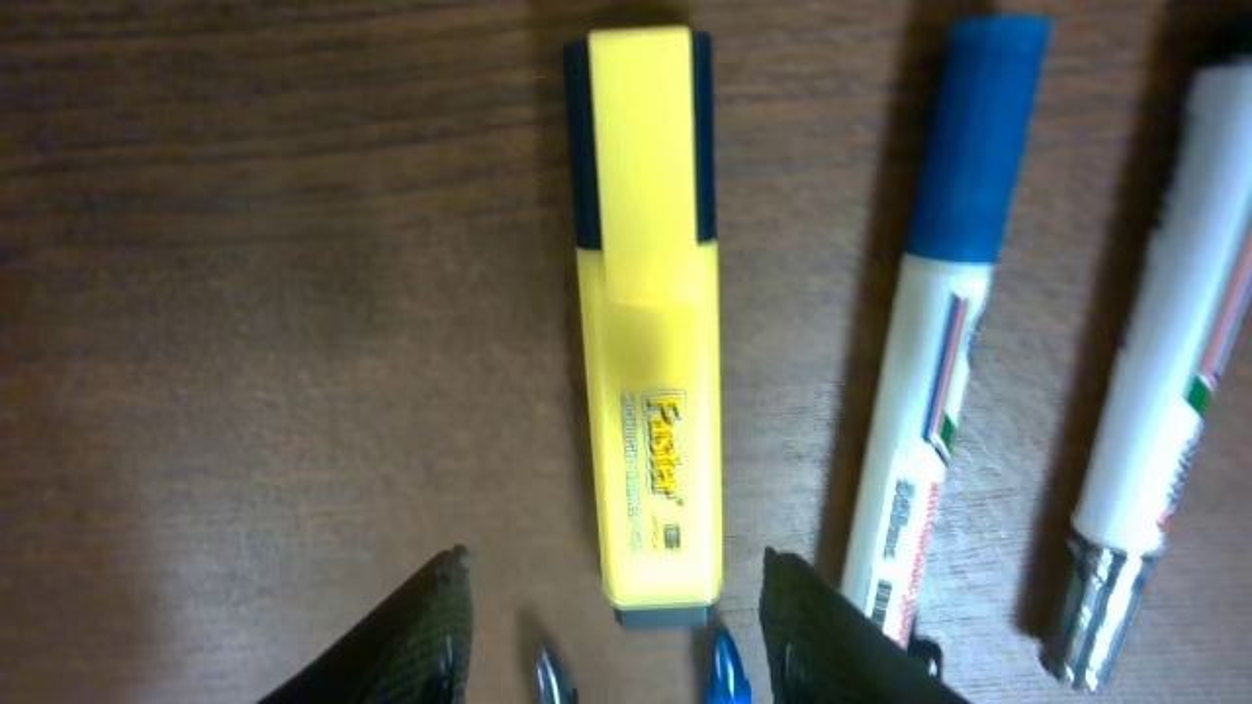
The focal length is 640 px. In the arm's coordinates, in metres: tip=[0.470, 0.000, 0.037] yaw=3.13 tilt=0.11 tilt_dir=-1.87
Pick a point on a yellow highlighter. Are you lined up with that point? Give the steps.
Yellow highlighter: at (636, 69)
Spot straight below the gripper: (615, 479)
Gap right in the image ~ 0.003 m
Gap up in the image ~ 0.074 m
Image right, in the arm's axes = (cos(yaw), sin(yaw)) = (cos(3.13), sin(3.13)) = (-1.000, 0.012)
Image up, in the arm's axes = (-sin(yaw), cos(yaw)) = (-0.012, -1.000)
Move = gap right * image right + gap up * image up = 0.003 * (-1.000, 0.012) + 0.074 * (-0.012, -1.000) = (-0.004, -0.074) m
Goal = tip + move = (0.470, 0.000) + (-0.004, -0.074) = (0.466, -0.074) m
Length of the move = sqrt((-0.004)**2 + (-0.074)**2) = 0.074 m
Lined up (within 0.02 m)? 0.074 >= 0.02, so no
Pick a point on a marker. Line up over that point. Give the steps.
Marker: at (998, 45)
Spot straight below the gripper: (615, 479)
Gap right in the image ~ 0.060 m
Gap up in the image ~ 0.078 m
Image right, in the arm's axes = (cos(yaw), sin(yaw)) = (cos(3.13), sin(3.13)) = (-1.000, 0.012)
Image up, in the arm's axes = (-sin(yaw), cos(yaw)) = (-0.012, -1.000)
Move = gap right * image right + gap up * image up = 0.060 * (-1.000, 0.012) + 0.078 * (-0.012, -1.000) = (-0.061, -0.077) m
Goal = tip + move = (0.470, 0.000) + (-0.061, -0.077) = (0.409, -0.077) m
Length of the move = sqrt((-0.061)**2 + (-0.077)**2) = 0.098 m
Lined up before moving (within 0.02 m)? 0.098 >= 0.02, so no
